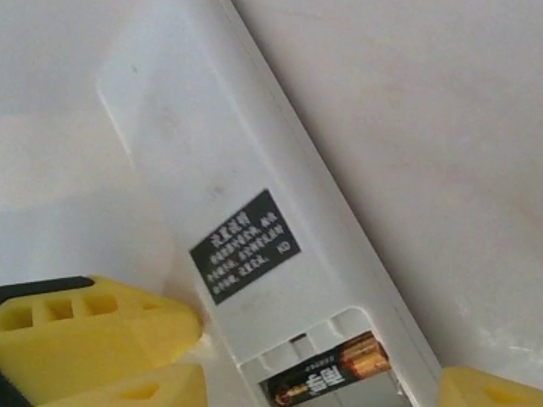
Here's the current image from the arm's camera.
If I'm looking through this camera, how far away is the battery near (323,372)? I need it in cm. Answer in JSON. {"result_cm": 13.9}
Is the distance from the camera to the remote control near (205,124) greater than the distance to the spot at pixel (493,230)? Answer in JSON. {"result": true}
Distance of the spot at pixel (166,263) from the lens? I need it in cm. Answer in JSON. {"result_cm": 19.7}
depth of the spot at pixel (177,209)
I need it in cm. Answer in JSON. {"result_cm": 15.7}
whether the spot at pixel (135,215) is farther from the viewer than the spot at pixel (500,185)
Answer in JSON. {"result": true}
I'd like to know the distance between the spot at pixel (510,6) and the spot at pixel (135,215). I need it in cm. Answer in JSON. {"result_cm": 14.4}
